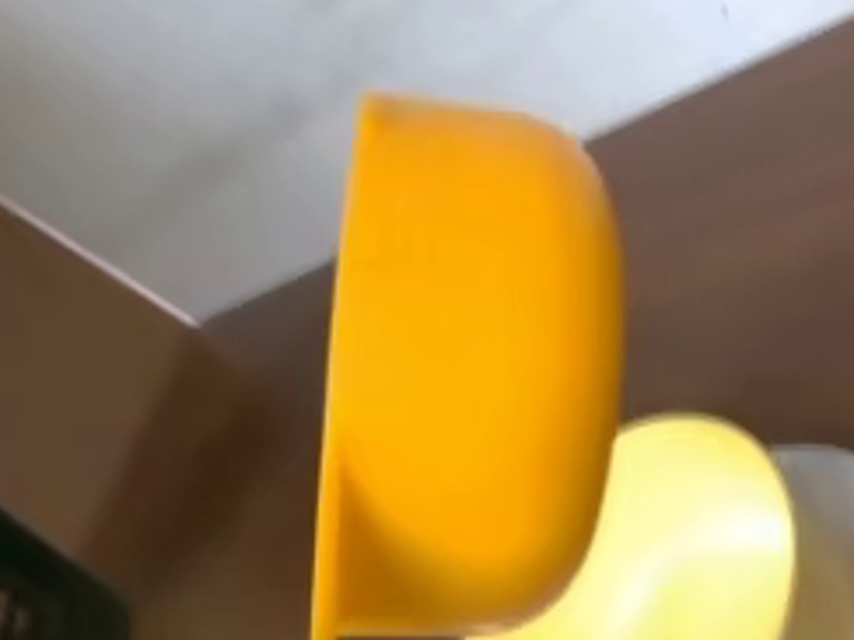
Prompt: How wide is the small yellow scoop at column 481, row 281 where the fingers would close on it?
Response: 1.0 inches

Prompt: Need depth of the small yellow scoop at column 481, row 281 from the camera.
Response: 4.0 inches

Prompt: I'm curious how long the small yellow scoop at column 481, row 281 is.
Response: 2.0 inches

